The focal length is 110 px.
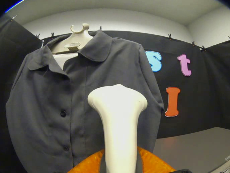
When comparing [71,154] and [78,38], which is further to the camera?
[78,38]

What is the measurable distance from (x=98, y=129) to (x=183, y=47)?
4.882 ft

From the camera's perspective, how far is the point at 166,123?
3.124 ft

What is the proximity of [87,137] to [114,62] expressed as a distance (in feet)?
0.729

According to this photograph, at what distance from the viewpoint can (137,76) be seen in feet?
0.898

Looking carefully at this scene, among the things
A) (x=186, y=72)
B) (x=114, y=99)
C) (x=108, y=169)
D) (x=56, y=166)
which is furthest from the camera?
(x=186, y=72)

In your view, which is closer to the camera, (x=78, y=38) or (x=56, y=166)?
(x=56, y=166)

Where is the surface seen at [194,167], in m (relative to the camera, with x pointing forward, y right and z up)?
(0.167, 0.236, -0.258)

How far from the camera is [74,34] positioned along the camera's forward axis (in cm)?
33.0

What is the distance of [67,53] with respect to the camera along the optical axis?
0.965ft

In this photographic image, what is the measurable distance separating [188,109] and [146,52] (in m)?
0.839

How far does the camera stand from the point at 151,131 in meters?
0.219

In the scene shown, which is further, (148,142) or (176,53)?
(176,53)

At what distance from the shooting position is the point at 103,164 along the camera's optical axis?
0.083 m

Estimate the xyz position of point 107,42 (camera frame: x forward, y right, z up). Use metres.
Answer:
(0.289, -0.022, 0.144)

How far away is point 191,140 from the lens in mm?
346

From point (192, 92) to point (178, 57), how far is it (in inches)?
19.79

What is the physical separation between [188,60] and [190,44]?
36.6 centimetres

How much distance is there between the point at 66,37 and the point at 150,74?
0.320m

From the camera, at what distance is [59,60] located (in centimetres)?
27.6

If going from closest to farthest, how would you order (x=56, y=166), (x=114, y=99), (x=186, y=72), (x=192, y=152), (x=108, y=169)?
1. (x=108, y=169)
2. (x=114, y=99)
3. (x=56, y=166)
4. (x=192, y=152)
5. (x=186, y=72)

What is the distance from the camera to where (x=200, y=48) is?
1.184m

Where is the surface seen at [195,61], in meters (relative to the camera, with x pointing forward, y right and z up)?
(1.116, 1.025, 0.424)
